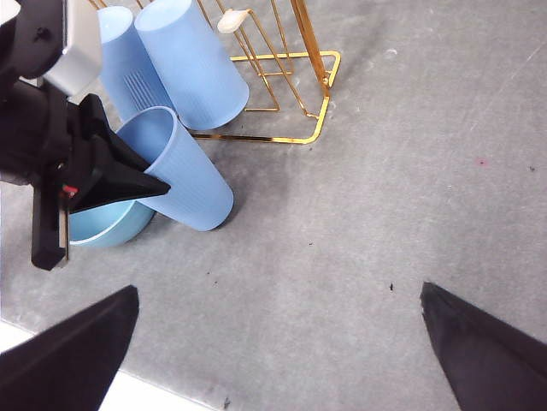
If I want the fingers aimed exactly at the blue cup at pixel column 208, row 90, how do I shift them without going forward?
left: 2.8 inches; up: 1.6 inches
Distance the end effector must still advance to draw even with the blue cup at pixel column 208, row 90?
11.2 inches
